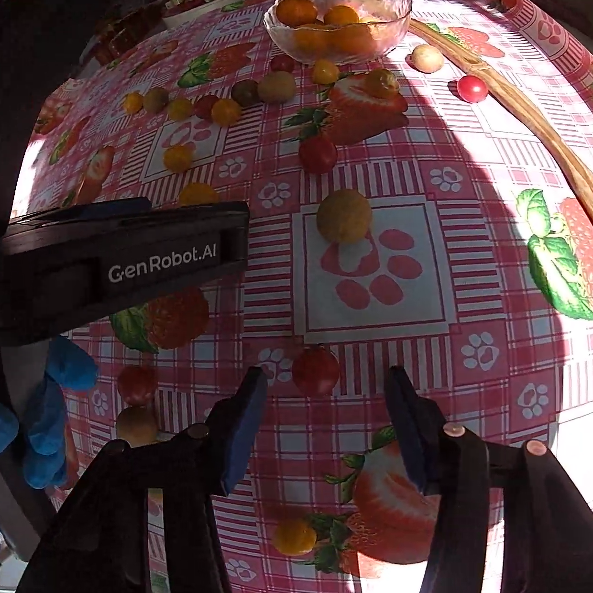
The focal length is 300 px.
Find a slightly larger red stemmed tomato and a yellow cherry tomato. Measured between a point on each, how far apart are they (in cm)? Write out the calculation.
Slightly larger red stemmed tomato: pixel (314, 369), depth ~ 11.7 cm
Yellow cherry tomato: pixel (293, 535), depth ~ 10.0 cm
Offset in the image plane ~ 7.7 cm
Depth offset = 11.7 - 10.0 = 1.7 cm
Total distance = sqrt(offset in the image plane**2 + depth offset**2) = sqrt(7.7**2 + 1.7**2) = 7.9 cm
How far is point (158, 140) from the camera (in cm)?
19.1
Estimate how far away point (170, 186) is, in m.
0.172
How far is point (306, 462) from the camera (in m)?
0.120
